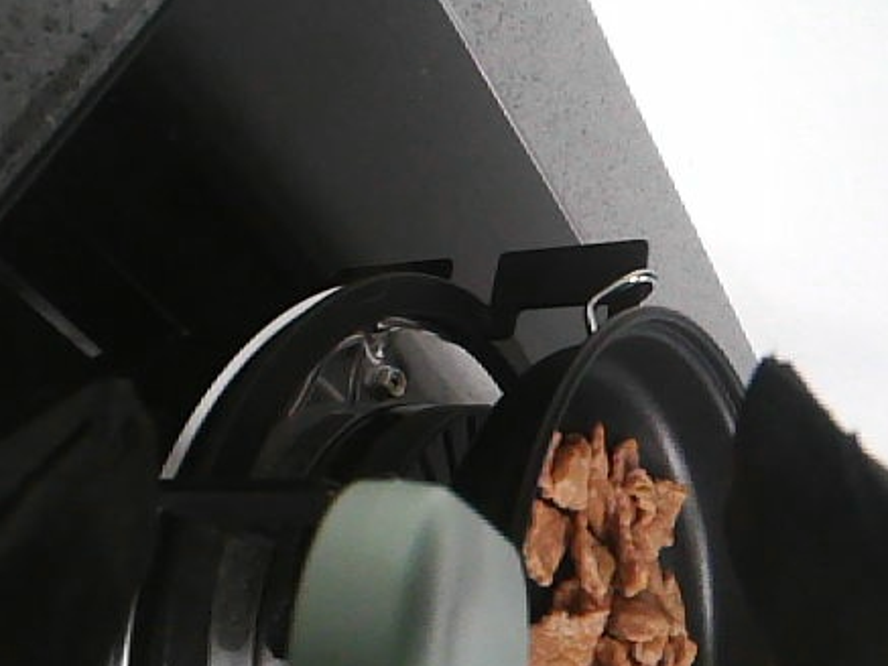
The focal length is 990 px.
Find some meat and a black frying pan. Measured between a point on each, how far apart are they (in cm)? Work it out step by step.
Meat: at (545, 539), depth: about 21.6 cm
Black frying pan: at (649, 376), depth: about 26.1 cm
Gap in the image plane: about 4.2 cm
Depth gap = 26.1 - 21.6 = 4.5 cm
Distance = sqrt(gap in the image plane^2 + depth gap^2) = sqrt(4.2^2 + 4.5^2) = 6.2 cm
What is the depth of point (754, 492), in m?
0.105
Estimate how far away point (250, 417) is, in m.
0.217
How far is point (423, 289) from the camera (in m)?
0.276
